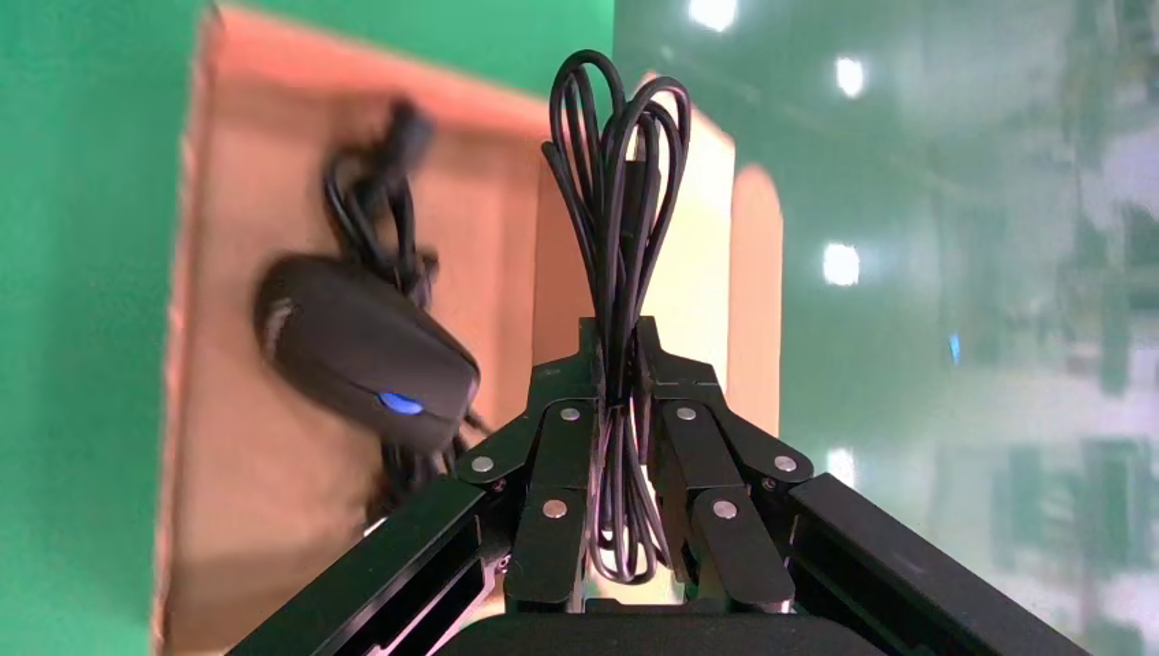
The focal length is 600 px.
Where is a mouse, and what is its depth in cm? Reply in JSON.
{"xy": [356, 347], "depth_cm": 25.2}
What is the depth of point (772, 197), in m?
0.48
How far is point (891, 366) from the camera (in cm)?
59.8
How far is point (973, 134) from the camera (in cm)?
73.9
